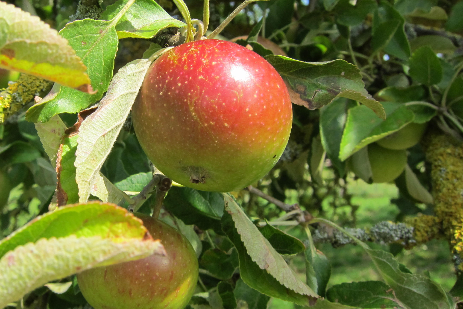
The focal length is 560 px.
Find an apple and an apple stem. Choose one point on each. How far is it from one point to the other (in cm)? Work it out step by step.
Apple: at (213, 116), depth ≈ 23.6 cm
Apple stem: at (160, 195), depth ≈ 29.1 cm
Gap across the image ≈ 4.6 cm
Depth gap = 29.1 − 23.6 = 5.5 cm
Straight-line distance = √(gap across the image² + depth gap²) = √(4.6² + 5.5²) = 7.2 cm
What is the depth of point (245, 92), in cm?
24.0
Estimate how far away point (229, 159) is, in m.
0.24
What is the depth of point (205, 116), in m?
0.24
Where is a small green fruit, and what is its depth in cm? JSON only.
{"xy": [145, 282], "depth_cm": 26.4}
